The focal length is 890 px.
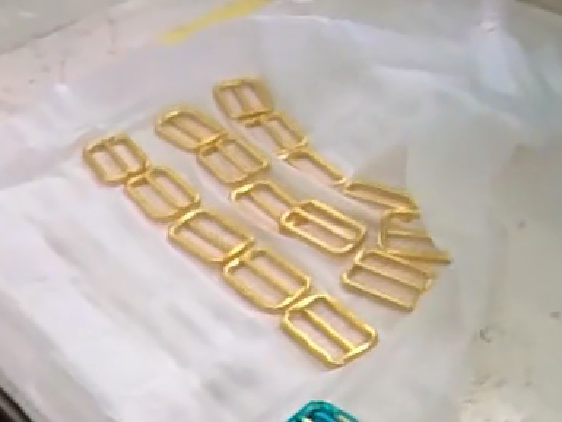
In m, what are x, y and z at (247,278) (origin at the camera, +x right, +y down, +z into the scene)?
(-0.017, 0.035, 0.461)

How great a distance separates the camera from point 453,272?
44.4 cm

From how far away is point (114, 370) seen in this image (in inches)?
16.03

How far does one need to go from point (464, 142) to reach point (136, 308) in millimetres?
189

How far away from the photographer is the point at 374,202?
489 mm

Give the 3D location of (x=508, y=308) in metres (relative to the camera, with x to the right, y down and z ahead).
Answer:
(0.110, 0.047, 0.425)

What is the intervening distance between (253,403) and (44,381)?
3.84 inches

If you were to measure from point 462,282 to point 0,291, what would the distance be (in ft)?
0.75

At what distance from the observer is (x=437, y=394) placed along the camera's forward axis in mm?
385

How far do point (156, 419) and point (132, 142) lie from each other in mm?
220

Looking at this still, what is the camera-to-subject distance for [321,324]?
0.43 meters

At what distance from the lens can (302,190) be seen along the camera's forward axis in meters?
0.51

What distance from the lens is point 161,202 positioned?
20.10 inches

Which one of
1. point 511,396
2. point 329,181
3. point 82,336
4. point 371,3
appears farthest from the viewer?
point 371,3

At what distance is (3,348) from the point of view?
16.96 inches

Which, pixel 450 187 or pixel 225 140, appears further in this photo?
pixel 225 140

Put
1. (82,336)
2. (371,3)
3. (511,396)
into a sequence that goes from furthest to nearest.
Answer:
(371,3)
(82,336)
(511,396)

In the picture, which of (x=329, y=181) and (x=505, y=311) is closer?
(x=505, y=311)

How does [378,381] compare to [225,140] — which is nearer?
[378,381]

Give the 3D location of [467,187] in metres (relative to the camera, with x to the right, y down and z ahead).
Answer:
(0.099, -0.012, 0.465)

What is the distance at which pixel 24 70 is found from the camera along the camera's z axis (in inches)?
25.43

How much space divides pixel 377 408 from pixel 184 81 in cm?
29.2

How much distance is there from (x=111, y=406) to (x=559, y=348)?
204 mm
